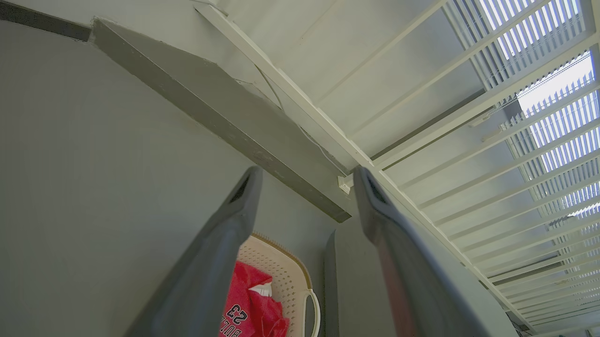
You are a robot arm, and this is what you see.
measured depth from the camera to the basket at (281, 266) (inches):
20.9
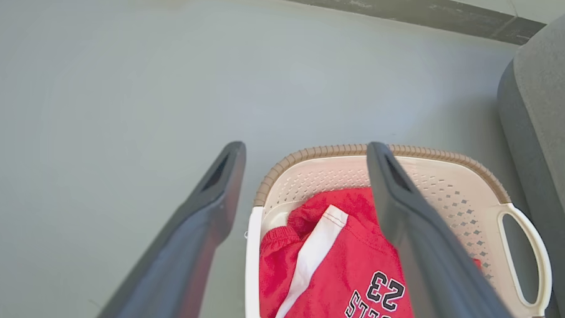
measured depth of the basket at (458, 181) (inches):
13.5
